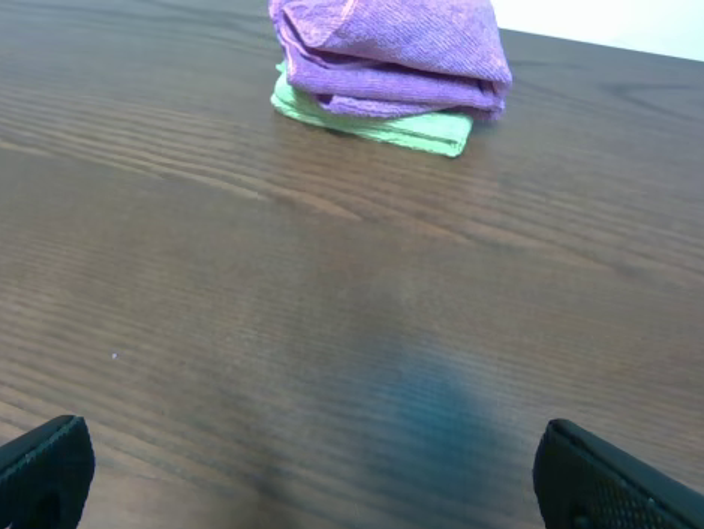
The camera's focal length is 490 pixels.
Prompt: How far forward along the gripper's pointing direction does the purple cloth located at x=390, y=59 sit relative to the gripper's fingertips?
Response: Approx. 26.3 centimetres.

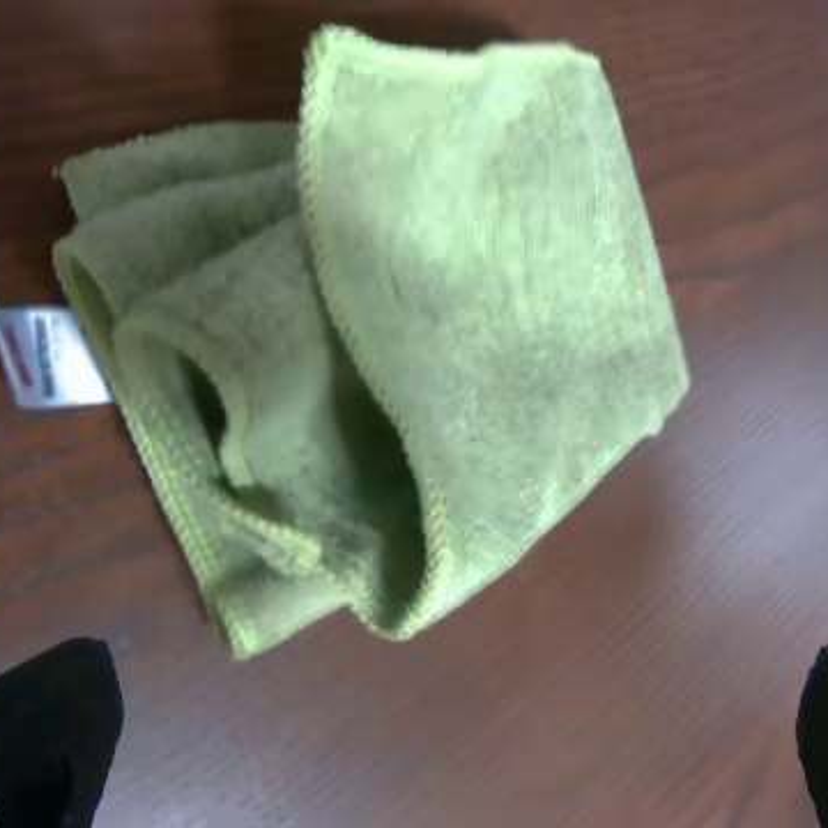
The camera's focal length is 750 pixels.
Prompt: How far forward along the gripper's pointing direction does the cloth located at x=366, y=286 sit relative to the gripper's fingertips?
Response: Approx. 8.3 centimetres.

